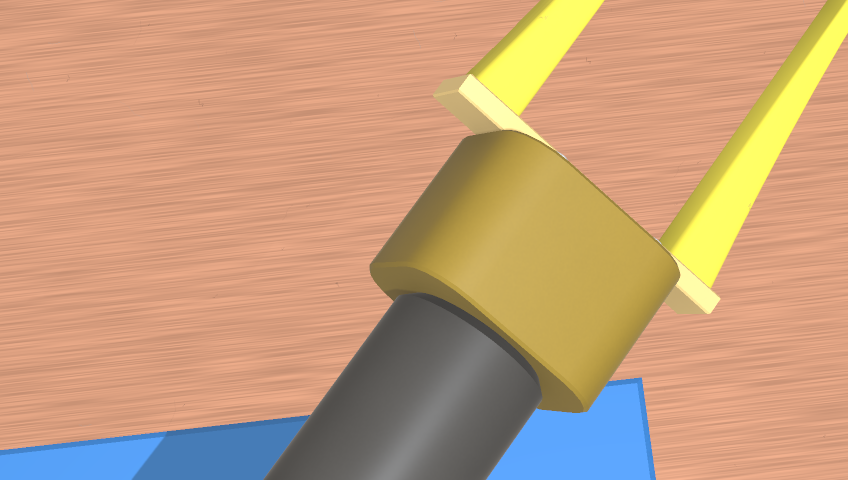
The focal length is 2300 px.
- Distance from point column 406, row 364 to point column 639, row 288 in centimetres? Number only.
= 6
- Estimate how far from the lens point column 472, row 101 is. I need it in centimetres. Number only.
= 58
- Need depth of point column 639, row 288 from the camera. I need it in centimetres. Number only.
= 58
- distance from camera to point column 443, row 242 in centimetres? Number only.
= 57
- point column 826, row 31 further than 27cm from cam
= Yes.
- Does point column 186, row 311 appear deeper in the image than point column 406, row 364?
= Yes.
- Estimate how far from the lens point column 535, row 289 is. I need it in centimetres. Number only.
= 57
